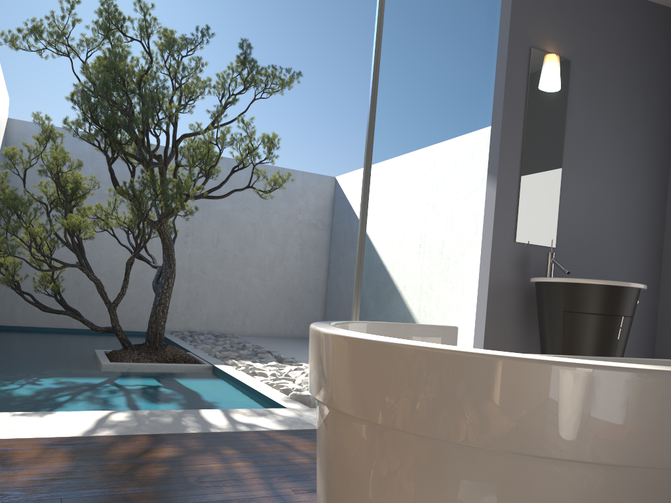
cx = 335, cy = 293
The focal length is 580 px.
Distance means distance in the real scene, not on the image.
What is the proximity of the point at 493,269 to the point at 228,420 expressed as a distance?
6.20 ft

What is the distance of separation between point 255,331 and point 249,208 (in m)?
1.96

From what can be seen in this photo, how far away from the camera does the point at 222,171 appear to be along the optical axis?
8.95 meters

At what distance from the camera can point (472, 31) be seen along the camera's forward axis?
371 centimetres

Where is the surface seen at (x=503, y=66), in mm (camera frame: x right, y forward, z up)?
(1077, 3715, 1456)

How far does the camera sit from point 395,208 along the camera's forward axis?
351 cm

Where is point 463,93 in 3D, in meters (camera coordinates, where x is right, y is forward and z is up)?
(0.82, 3.70, 1.28)

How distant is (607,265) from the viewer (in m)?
4.16

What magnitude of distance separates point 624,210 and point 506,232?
114 centimetres

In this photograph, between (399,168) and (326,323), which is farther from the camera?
(399,168)

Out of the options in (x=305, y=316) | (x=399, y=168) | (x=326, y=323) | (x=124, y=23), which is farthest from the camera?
(x=305, y=316)

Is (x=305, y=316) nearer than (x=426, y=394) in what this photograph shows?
No

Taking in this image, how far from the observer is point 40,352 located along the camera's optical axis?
5869 millimetres

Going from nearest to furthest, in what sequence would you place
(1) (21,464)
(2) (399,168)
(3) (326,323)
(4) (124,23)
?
(3) (326,323) → (1) (21,464) → (2) (399,168) → (4) (124,23)

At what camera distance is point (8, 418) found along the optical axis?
9.82 ft

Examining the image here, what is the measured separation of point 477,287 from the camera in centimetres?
380

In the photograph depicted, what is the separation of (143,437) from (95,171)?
633 centimetres

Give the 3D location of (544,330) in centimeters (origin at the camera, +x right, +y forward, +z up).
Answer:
(125, 345, -22)

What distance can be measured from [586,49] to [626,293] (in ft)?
6.06

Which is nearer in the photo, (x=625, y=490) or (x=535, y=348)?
(x=625, y=490)

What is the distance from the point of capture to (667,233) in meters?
4.41

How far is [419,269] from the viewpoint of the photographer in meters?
3.60

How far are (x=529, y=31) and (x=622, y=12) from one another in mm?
930
